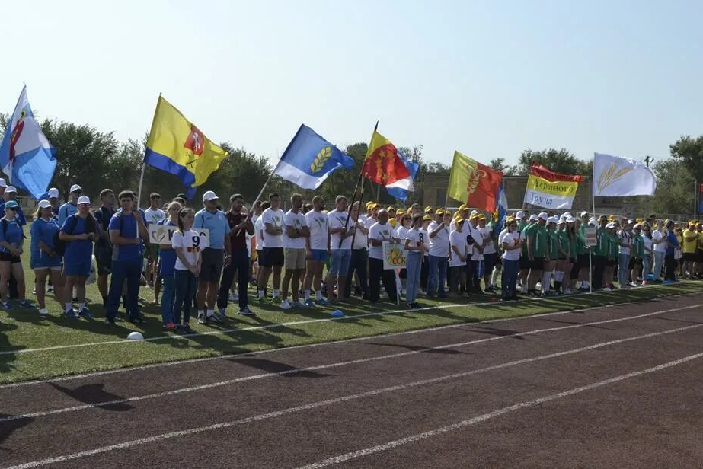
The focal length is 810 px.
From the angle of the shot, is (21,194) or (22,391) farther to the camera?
(21,194)

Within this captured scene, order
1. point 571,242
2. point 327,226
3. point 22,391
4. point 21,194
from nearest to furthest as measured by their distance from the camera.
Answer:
point 22,391 < point 327,226 < point 571,242 < point 21,194

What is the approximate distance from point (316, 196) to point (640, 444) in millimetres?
10335

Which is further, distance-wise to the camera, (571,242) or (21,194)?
(21,194)

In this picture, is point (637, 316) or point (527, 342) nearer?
point (527, 342)

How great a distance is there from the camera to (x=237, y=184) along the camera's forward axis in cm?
7203

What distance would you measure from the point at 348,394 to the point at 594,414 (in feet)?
8.34

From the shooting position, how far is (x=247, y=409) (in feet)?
26.2

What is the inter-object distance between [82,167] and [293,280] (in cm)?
5130

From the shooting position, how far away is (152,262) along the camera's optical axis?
670 inches

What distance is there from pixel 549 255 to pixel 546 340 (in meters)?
8.10

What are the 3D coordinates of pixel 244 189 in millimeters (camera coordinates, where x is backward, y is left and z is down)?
(-72773, 9506, -3973)

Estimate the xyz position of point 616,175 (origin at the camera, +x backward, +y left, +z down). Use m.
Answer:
(-22.86, -7.48, -1.66)

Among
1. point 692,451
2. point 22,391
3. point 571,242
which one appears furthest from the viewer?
point 571,242

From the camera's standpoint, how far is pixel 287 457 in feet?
21.3

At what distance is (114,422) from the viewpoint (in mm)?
7383

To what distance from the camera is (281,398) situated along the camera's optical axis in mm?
8456

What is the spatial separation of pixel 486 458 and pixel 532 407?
6.48 ft

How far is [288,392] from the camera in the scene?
8737 mm

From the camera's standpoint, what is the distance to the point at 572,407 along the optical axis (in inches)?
333

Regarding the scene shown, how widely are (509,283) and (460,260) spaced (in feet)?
4.31

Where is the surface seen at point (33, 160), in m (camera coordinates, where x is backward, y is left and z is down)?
(-12.47, 4.85, -1.13)

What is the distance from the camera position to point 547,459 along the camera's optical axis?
6582 millimetres
